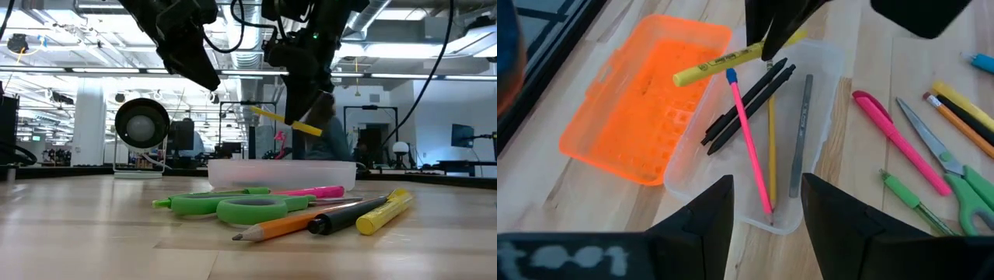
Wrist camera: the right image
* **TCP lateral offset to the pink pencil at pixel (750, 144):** left: 0.8 cm
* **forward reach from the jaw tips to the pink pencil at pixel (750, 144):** 14.9 cm
